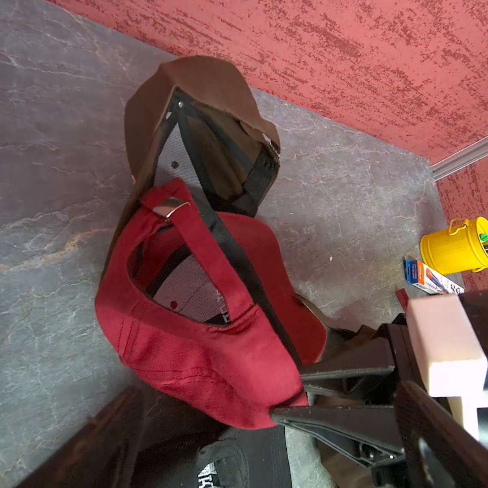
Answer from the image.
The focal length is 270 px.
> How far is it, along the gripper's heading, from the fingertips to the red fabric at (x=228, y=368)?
Around 0.052 m to go.
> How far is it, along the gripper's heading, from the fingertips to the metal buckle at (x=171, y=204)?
Around 0.118 m to go.
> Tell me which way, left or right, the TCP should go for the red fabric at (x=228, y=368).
I'm going with left.
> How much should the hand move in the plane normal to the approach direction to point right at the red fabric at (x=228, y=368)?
In the end effector's frame, pointing the fingers straight at the red fabric at (x=228, y=368) calls for a shift of 0.025 m to the left and 0.049 m down.
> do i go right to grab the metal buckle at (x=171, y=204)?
nope
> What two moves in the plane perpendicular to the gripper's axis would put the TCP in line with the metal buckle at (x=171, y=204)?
Move the gripper 0.068 m to the left and 0.024 m up.
